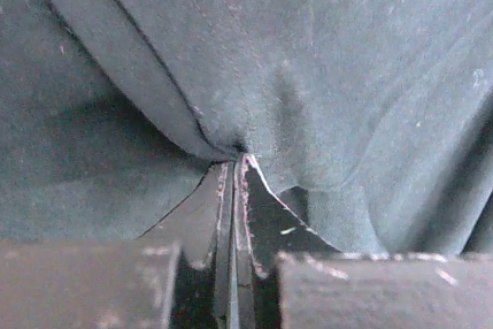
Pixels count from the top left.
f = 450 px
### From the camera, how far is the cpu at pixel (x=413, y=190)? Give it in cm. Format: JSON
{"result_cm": null}

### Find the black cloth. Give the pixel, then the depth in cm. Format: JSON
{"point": [236, 142], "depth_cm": 14.7}

